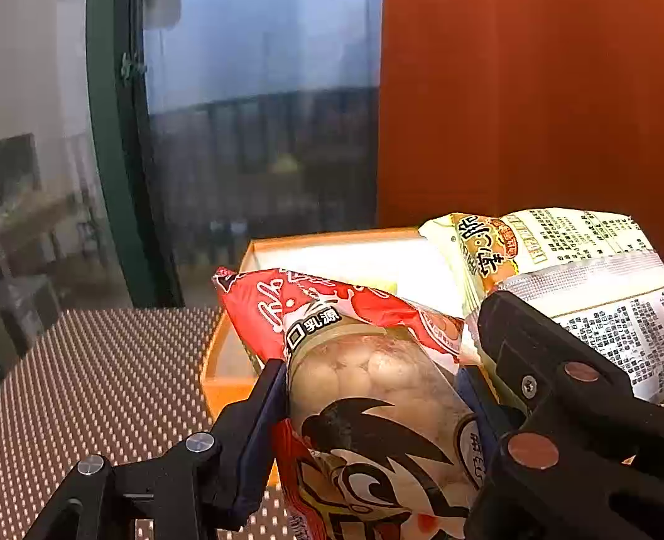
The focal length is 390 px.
orange curtain (x, y) = (556, 53)
which farther the point at (528, 318) vs the point at (487, 33) = point at (487, 33)
